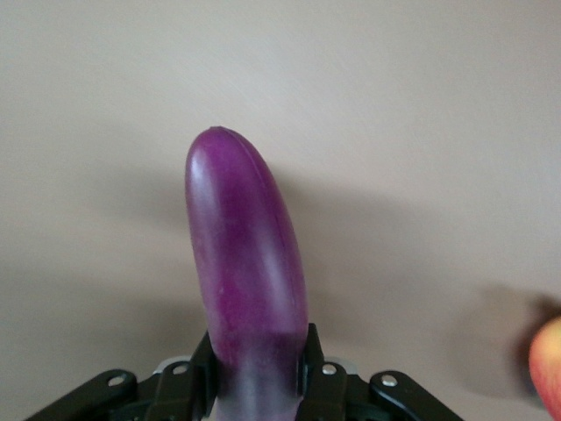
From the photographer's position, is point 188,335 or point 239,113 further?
point 188,335

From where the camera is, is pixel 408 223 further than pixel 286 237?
Yes

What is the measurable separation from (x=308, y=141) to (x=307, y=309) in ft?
0.348

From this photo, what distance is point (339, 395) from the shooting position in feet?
0.328

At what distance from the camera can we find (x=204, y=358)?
5.02 inches

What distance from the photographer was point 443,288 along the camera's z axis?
0.716 feet

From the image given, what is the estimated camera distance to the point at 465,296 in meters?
0.220

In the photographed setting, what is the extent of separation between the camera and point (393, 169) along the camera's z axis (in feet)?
0.667

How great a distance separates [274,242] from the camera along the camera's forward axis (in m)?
0.110

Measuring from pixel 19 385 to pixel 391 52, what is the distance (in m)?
0.310

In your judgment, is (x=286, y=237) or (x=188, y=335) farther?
(x=188, y=335)

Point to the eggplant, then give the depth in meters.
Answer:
(245,254), 0.106 meters

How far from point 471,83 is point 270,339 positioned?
183 mm

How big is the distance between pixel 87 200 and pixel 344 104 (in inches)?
6.35

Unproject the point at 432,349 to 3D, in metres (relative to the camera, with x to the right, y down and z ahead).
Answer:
(0.100, 0.090, 0.226)

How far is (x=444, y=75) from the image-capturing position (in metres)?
0.194

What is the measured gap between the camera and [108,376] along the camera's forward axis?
10.8 centimetres

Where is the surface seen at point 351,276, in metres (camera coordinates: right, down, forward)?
(0.043, 0.039, 0.215)
